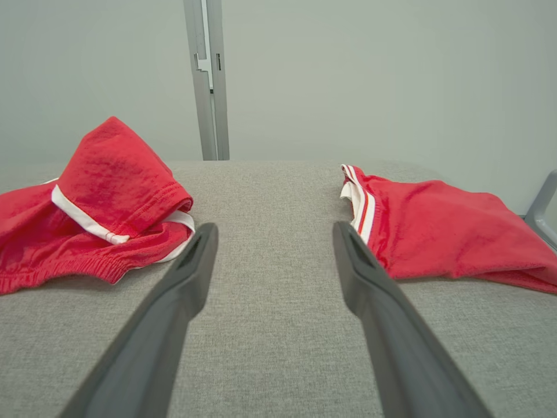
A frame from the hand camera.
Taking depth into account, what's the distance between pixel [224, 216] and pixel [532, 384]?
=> 287 mm
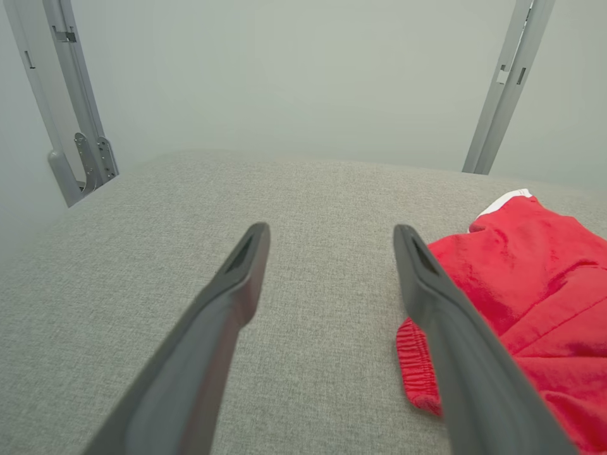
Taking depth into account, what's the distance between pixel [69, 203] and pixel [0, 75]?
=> 308 mm
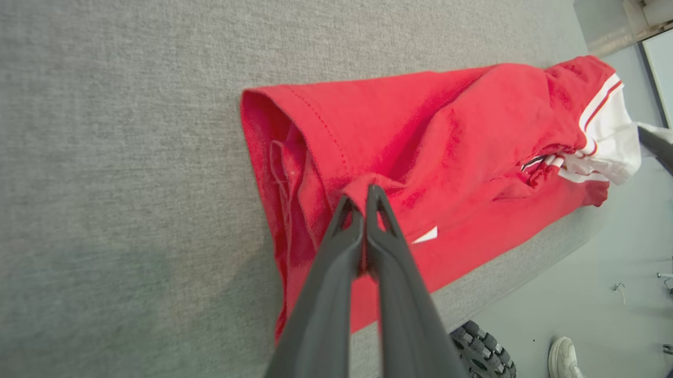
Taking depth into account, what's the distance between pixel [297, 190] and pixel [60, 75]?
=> 93 mm
